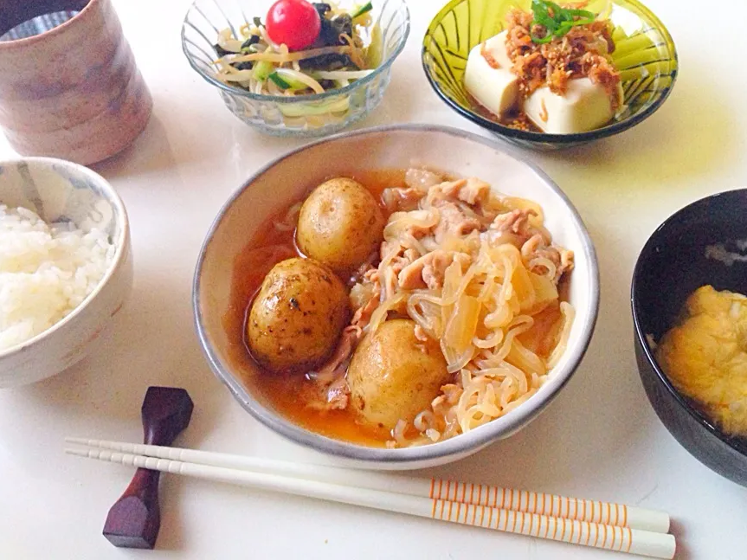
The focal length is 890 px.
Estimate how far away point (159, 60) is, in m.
0.49
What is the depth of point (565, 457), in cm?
33.5
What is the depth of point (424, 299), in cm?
35.7
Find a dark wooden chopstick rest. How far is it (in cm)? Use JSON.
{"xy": [144, 484], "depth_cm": 32.5}
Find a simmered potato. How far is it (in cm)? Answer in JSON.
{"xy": [395, 374], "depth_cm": 33.3}
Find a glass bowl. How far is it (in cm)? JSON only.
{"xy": [487, 19], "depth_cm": 48.0}
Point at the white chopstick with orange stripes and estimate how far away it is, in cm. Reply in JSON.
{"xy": [416, 485], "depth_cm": 32.1}
